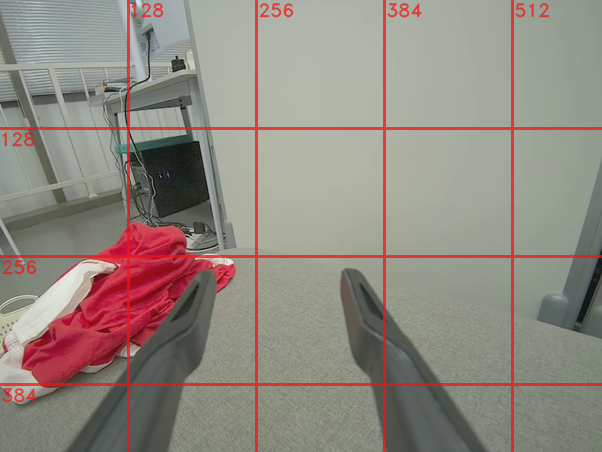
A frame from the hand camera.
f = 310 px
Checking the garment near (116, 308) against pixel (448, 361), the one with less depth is pixel (448, 361).
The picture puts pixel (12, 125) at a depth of 2152 millimetres.
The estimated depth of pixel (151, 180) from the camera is 1943 millimetres.
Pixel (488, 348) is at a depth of 277 millimetres.
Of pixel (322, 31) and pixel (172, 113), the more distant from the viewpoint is pixel (172, 113).
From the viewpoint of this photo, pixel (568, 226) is 535 millimetres away.
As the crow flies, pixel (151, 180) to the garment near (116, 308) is 1854 millimetres.
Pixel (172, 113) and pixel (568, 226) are 3090 millimetres apart.
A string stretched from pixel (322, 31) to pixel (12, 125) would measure 2681 millimetres.
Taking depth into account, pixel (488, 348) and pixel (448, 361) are 46 millimetres apart.
